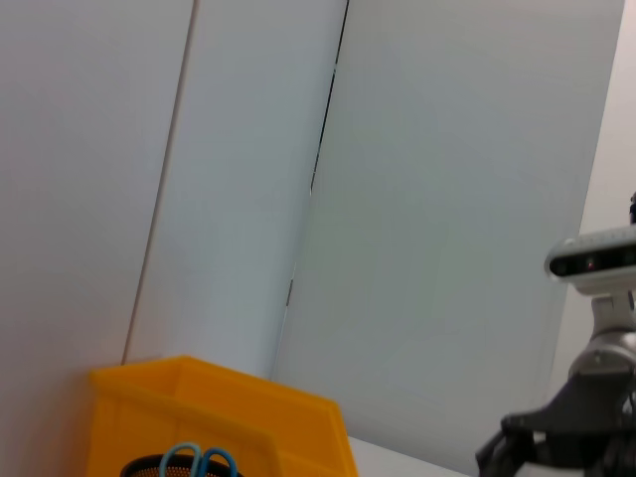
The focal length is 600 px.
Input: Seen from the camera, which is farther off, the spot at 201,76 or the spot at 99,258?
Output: The spot at 201,76.
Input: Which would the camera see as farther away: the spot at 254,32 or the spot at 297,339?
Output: The spot at 297,339.
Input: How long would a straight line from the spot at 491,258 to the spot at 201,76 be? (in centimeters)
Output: About 48.3 cm.
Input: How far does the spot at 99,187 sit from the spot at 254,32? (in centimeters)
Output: About 28.6 cm.
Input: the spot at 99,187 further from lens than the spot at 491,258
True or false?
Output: False.
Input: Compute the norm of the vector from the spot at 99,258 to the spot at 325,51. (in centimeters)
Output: About 50.4 cm.
